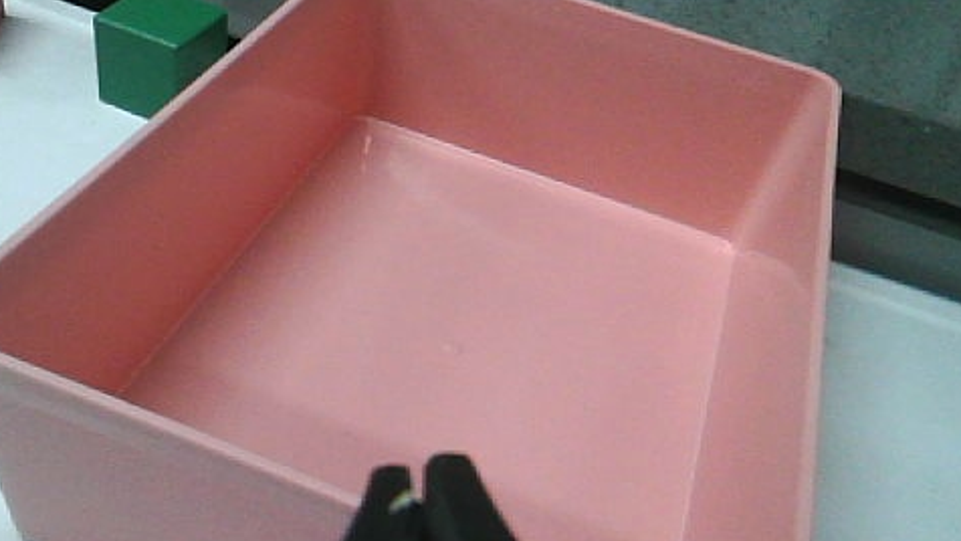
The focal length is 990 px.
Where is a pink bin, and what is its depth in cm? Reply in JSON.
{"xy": [477, 212], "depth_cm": 49.9}
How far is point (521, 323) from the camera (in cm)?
44.3
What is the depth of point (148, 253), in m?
0.364
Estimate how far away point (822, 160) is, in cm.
41.2
